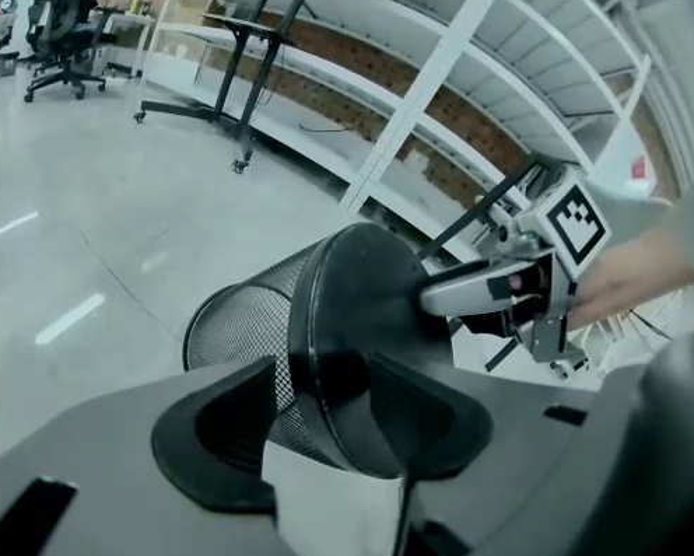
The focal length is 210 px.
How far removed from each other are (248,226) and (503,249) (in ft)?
2.04

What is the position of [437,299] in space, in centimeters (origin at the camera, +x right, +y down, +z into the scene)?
(7.4, 1.8, 16.8)

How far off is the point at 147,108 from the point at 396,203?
4.651ft

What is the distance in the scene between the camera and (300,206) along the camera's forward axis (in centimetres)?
84.6

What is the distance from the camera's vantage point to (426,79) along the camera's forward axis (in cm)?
67.7

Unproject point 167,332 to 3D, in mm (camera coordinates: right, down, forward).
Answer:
(-310, 103, 291)

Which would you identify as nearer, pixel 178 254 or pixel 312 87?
pixel 178 254

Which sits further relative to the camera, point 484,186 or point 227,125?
point 484,186

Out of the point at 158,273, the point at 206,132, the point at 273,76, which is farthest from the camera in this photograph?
the point at 273,76

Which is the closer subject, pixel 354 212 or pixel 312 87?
pixel 354 212

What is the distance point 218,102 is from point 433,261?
1.58 meters

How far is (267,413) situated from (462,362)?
2.764 ft

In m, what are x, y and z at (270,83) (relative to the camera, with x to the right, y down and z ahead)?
(-0.589, -1.596, 1.247)

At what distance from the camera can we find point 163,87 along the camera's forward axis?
1.05m

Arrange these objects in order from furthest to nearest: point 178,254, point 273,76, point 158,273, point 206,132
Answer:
point 273,76
point 206,132
point 178,254
point 158,273

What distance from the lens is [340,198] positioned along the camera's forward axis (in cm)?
117.6

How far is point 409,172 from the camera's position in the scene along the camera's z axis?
57.55 inches

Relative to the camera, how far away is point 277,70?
1.19 metres

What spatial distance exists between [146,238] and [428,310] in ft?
1.88

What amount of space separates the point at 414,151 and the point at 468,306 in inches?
63.02

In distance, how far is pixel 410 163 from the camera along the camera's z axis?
4.692 feet

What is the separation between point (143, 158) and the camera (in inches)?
19.40

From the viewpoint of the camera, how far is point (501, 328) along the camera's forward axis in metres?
0.20
